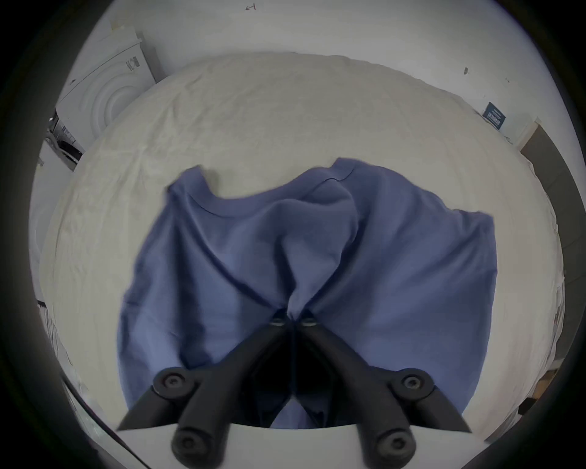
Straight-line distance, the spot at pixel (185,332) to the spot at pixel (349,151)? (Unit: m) 0.211 metres.
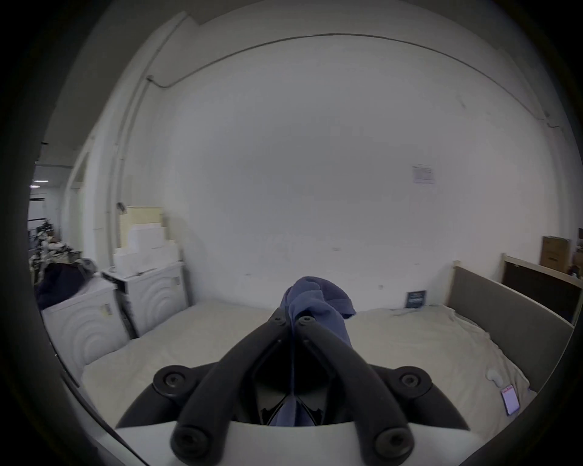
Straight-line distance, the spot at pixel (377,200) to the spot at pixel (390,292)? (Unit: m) 0.650 metres.
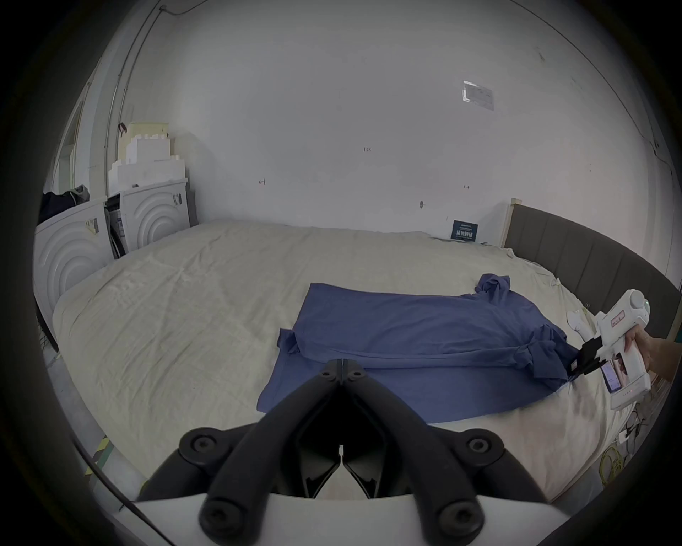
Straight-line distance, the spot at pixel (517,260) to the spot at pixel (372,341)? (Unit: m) 0.891 metres.
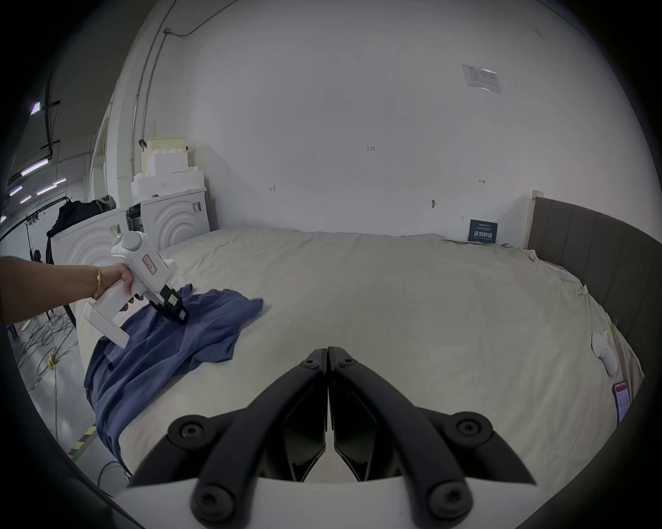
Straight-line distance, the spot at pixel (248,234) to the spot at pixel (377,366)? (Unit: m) 1.015 metres.
